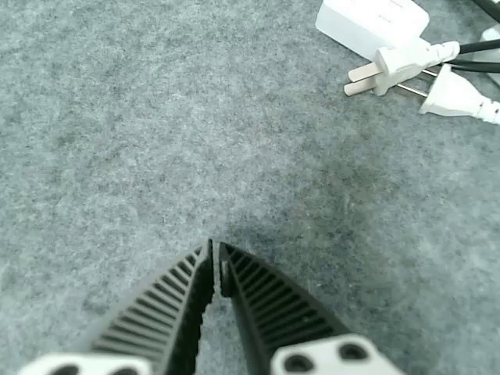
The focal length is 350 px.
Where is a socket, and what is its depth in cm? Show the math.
Pixel: (373, 21)
Edge pixels: (319, 30), (423, 30)
Span in pixels = 423 − 319 = 104 px
Physical span ≈ 4.7 cm
Distance from the camera = focal length × physical span ÷ span in pixels = 350 × 4.7 ÷ 104 = 15.8 cm
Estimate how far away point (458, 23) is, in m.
0.176
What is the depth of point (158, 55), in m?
0.174
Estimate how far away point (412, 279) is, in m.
0.157
